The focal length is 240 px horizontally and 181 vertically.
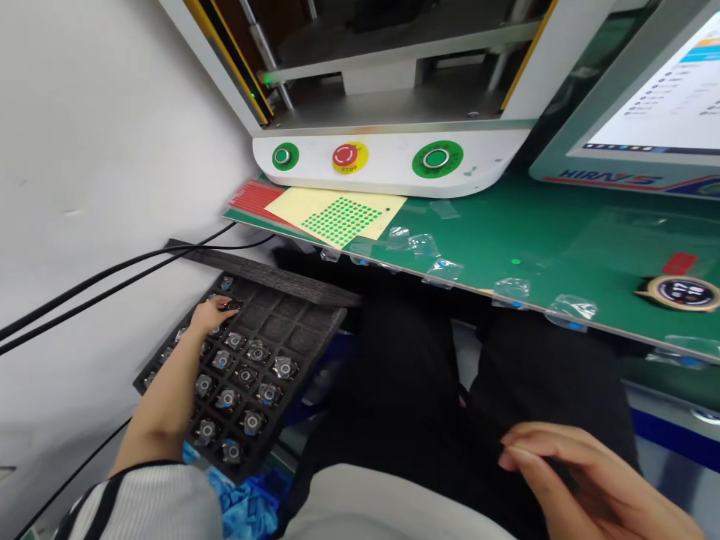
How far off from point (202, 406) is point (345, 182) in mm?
627

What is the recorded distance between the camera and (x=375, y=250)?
37.7 centimetres

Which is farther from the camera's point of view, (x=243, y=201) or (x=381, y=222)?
(x=243, y=201)

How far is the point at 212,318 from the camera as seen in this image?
0.431 meters

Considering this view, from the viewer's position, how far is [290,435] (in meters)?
0.806

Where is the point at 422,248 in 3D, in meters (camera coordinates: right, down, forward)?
(0.082, -0.040, 0.370)

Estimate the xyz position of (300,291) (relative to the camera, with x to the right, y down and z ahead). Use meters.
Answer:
(-0.083, 0.040, 0.323)

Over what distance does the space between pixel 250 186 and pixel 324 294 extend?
0.376 meters

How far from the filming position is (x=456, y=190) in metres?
0.374

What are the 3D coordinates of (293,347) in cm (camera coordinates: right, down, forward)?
(-13.2, 20.6, 46.1)

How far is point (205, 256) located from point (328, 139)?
0.332 meters

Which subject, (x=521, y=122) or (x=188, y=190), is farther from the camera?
(x=188, y=190)

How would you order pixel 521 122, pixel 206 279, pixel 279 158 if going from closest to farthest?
pixel 521 122 → pixel 279 158 → pixel 206 279

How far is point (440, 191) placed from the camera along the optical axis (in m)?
0.379

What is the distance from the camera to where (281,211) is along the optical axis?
43.3 cm

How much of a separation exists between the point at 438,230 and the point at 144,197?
500 millimetres

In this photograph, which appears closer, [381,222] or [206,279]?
[381,222]

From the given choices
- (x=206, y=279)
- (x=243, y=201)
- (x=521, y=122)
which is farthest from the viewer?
(x=206, y=279)

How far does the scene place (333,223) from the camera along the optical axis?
1.334 feet

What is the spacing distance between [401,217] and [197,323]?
1.475 ft

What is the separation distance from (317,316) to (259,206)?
0.324 m

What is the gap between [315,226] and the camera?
40.8 centimetres

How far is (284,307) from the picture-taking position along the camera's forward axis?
502 mm
